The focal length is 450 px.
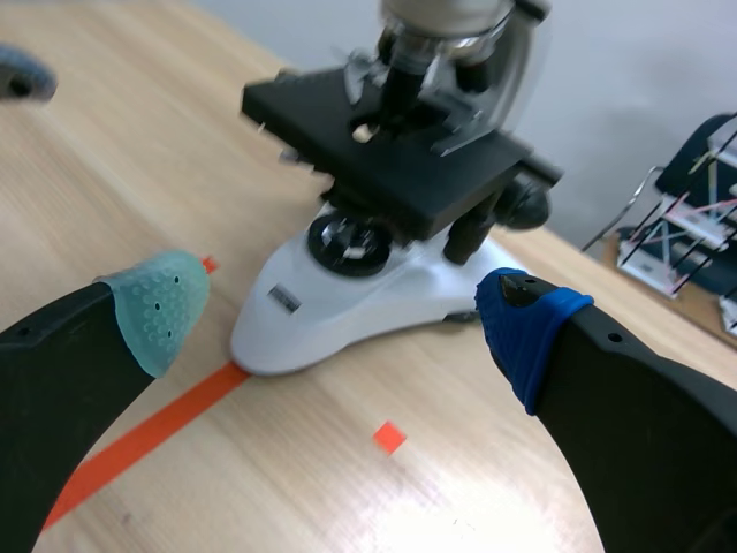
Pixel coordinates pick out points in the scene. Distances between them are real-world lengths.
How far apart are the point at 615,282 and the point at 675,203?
2.153ft

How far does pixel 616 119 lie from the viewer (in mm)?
1291

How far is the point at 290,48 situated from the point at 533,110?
0.76m

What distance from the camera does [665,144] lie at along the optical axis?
1319 millimetres

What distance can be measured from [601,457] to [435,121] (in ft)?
0.85

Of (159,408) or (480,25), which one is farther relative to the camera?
(159,408)

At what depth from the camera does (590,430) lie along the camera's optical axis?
0.09m

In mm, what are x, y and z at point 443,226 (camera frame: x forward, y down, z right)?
(240, -25, 36)

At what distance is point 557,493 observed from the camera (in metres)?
0.34

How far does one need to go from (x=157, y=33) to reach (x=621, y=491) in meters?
0.83

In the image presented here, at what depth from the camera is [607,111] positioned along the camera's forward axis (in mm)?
1279

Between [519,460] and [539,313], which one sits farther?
[519,460]

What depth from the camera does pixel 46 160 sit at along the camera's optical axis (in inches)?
16.99

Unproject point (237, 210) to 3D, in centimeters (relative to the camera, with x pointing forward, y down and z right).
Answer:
(46.2, -6.6, -14.2)

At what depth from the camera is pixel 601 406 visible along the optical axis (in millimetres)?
83

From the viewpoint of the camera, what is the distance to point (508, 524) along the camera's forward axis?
31.6 cm

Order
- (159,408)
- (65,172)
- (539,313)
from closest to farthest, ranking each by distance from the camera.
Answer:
(539,313) < (159,408) < (65,172)

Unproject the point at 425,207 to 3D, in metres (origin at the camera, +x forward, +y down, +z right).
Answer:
(0.226, -0.033, 0.025)

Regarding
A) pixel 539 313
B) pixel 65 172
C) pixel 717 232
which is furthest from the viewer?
pixel 717 232

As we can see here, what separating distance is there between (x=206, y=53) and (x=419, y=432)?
64.4cm

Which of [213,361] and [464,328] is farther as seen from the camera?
[464,328]

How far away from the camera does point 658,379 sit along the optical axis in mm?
71

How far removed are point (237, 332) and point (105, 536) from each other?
0.14m
